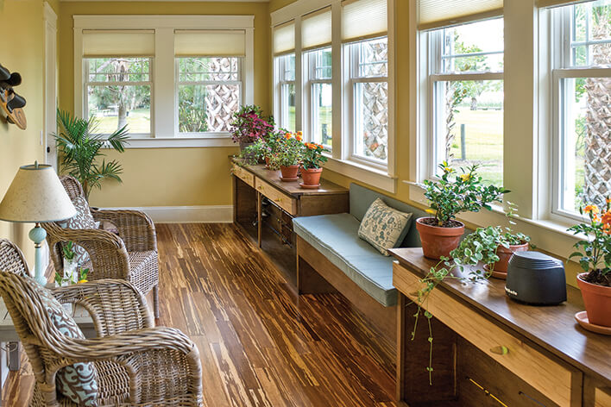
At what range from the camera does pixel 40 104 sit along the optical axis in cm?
566

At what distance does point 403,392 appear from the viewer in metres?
3.14

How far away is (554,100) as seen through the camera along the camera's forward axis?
287 centimetres

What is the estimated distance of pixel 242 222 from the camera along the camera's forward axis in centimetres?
779

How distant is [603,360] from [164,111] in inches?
259

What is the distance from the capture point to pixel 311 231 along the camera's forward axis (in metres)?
4.61

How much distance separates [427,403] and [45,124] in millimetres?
4317

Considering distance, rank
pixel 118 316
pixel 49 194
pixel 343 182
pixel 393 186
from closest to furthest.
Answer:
pixel 118 316
pixel 49 194
pixel 393 186
pixel 343 182

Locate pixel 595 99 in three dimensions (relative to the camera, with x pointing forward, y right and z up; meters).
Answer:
(2.67, 1.12, 0.40)

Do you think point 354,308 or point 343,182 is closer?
point 354,308

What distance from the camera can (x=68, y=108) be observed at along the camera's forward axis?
7656 millimetres

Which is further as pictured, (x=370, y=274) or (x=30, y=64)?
(x=30, y=64)

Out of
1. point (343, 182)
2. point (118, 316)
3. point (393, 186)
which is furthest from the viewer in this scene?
point (343, 182)

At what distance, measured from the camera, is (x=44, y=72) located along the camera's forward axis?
6.08 meters

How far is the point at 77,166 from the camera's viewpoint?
7453 millimetres

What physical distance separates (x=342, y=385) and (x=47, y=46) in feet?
16.0

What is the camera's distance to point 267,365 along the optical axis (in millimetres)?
3668

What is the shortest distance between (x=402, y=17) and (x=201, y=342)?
229 cm

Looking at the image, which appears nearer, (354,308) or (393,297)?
(393,297)

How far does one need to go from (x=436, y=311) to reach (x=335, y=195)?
8.44 feet

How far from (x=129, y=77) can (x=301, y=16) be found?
2438 mm

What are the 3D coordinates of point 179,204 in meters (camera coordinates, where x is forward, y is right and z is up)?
(8.03, -1.47, -0.02)

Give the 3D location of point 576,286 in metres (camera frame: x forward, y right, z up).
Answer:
(2.70, 1.06, -0.33)
